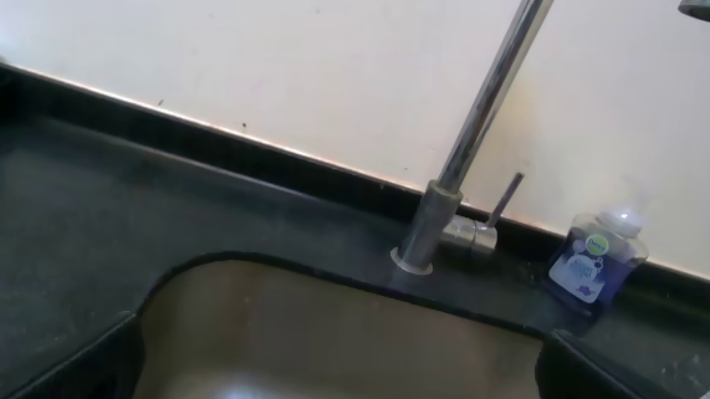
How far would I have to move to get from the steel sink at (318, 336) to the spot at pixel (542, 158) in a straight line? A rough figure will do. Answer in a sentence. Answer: My estimate is 0.32 meters.
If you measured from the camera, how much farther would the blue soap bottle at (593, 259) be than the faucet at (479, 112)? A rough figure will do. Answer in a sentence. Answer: That's about 0.08 meters.
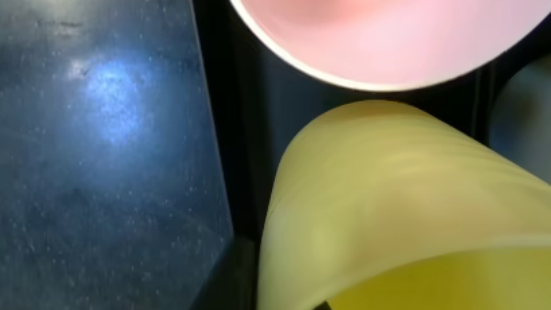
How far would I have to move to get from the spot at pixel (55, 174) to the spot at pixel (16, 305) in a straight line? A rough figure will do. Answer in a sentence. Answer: My estimate is 0.08 meters.
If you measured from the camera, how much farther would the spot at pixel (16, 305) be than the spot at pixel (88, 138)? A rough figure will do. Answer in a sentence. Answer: That's about 0.03 meters.
